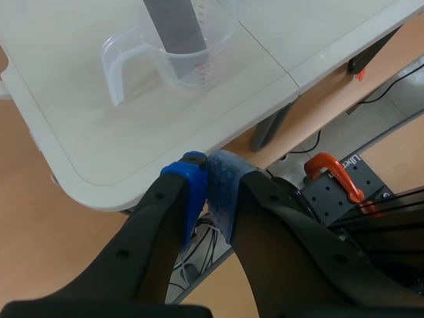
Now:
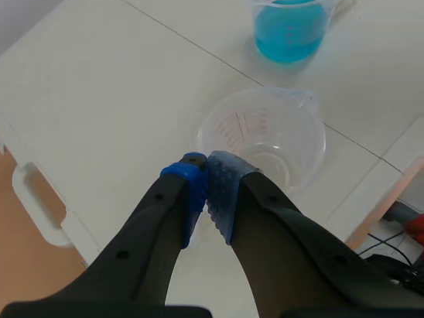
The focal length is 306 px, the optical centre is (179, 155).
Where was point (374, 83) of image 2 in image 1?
[303, 14]
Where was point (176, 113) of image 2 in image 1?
[131, 0]
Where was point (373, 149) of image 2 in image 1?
[284, 65]
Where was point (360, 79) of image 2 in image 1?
[294, 7]
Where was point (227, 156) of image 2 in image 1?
on the gripper
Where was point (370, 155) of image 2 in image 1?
[280, 68]
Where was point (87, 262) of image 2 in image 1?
[20, 108]
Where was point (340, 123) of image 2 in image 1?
[265, 39]
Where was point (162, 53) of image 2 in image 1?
out of view
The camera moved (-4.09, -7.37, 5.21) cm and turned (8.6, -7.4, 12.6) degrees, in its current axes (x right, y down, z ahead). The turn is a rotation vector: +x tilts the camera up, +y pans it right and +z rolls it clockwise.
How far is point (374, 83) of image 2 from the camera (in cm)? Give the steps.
Same point in image 1: (303, 14)
Lens distortion: small
Without the rotation = (303, 14) rotated by (-8.6, 7.4, -12.6) degrees = (312, 33)
Parallax in x = 312 - 374 = -62 px
Pixels from centre = 312 - 179 = 133 px
Depth = (focal length * move right - pixels from centre * move ahead) / parallax = (306 * (-4.09) - 133 * 5.21) / (-62) = (-1251.54 - 692.93) / (-62) = -1944.47 / (-62) = 31.4 cm
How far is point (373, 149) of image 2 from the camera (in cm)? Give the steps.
Same point in image 1: (284, 65)
Lens distortion: small
Without the rotation = (284, 65) rotated by (-8.6, 7.4, -12.6) degrees = (307, 85)
Parallax in x = 307 - 373 = -66 px
Pixels from centre = 307 - 179 = 128 px
Depth = (focal length * move right - pixels from centre * move ahead) / parallax = (306 * (-4.09) - 128 * 5.21) / (-66) = (-1251.54 - 666.88) / (-66) = -1918.42 / (-66) = 29.1 cm
